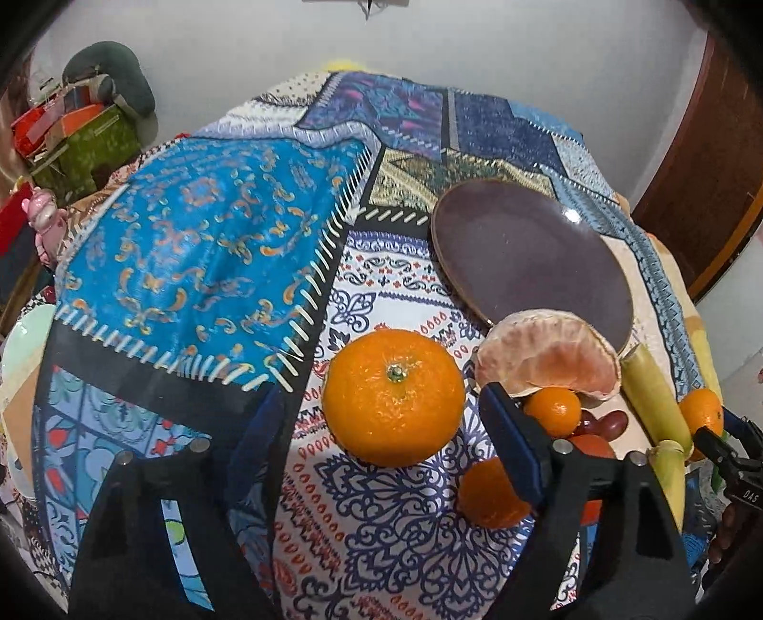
Query: Measured side to side, is the orange at column 394, row 397 larger than 10 centimetres?
Result: No
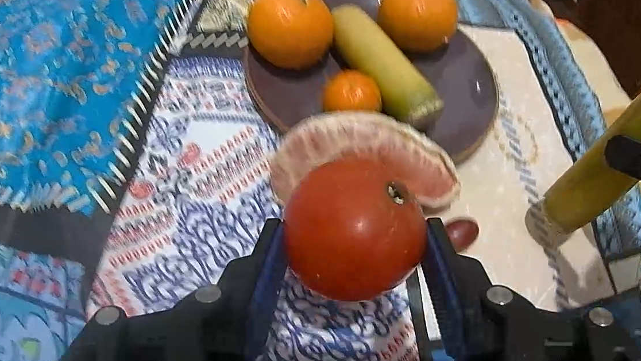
Query: Measured side to side, is the red tomato at column 355, row 226 larger than 3 centimetres?
Result: Yes
